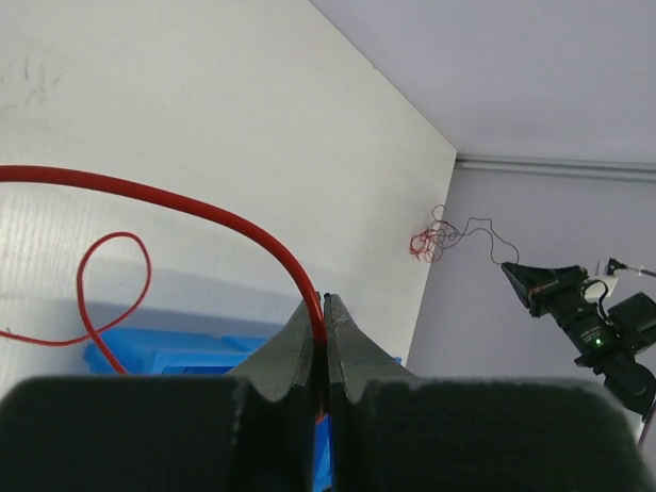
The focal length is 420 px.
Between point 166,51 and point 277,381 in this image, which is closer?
point 277,381

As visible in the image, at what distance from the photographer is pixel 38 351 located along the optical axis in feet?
1.163

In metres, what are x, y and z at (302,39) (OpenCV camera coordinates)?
(-0.032, -0.262, 0.532)

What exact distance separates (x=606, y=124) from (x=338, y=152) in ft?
1.478

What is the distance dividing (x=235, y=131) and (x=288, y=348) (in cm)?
42.5

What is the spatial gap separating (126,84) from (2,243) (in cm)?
16.8

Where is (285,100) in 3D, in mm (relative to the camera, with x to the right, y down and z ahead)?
(-53, -183, 527)

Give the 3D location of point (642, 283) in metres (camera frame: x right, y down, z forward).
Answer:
(0.603, 0.073, 0.792)

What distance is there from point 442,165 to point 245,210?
0.569m

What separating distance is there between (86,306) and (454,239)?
0.824m

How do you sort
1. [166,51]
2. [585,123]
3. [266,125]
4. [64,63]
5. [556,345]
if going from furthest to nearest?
[556,345] > [585,123] > [266,125] > [166,51] > [64,63]

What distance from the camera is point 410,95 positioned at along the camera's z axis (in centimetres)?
74.9

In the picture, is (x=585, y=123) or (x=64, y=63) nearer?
(x=64, y=63)

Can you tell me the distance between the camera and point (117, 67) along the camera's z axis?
0.365m

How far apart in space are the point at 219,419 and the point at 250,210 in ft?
1.621

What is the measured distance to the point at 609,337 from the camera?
0.602m

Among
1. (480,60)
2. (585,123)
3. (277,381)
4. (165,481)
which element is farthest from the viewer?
(585,123)

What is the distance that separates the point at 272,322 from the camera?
58.1 cm

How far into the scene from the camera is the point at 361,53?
0.634m

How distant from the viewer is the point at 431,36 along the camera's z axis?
55.4cm

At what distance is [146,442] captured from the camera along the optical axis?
0.098ft

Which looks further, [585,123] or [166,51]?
[585,123]

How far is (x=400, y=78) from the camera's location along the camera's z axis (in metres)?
0.691
